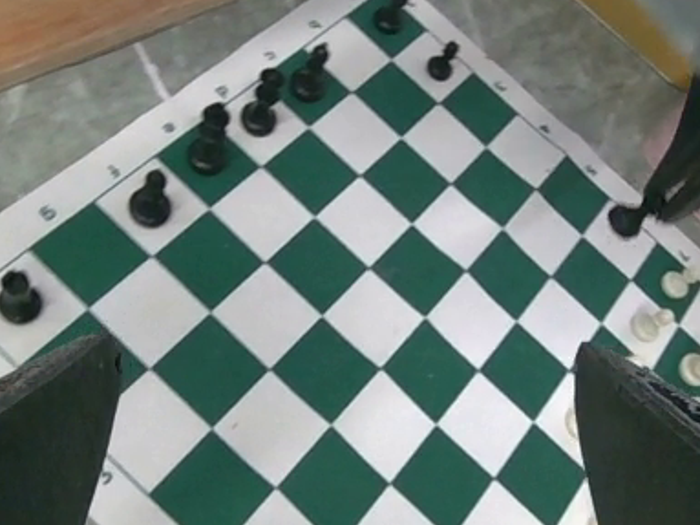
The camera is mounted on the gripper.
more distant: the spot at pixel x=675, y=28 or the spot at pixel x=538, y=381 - the spot at pixel x=538, y=381
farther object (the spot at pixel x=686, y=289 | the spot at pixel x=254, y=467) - the spot at pixel x=686, y=289
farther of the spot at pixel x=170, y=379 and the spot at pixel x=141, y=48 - the spot at pixel x=141, y=48
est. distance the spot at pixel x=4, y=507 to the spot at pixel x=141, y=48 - 33.8 cm
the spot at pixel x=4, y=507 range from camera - 10.6 cm
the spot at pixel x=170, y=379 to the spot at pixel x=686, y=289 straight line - 29.1 cm
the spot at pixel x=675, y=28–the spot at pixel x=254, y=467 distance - 24.2 cm
